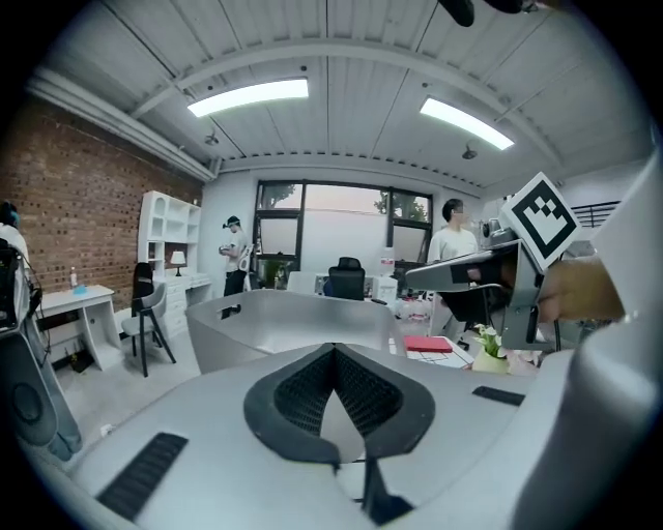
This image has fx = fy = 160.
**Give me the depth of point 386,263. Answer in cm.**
229.9 cm.

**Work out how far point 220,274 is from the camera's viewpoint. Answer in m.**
2.511 m.

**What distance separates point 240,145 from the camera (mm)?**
1962 mm.

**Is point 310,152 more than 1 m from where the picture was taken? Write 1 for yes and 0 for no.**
1

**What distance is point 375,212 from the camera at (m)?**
2.849 m.

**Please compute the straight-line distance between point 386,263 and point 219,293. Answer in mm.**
2972 mm.

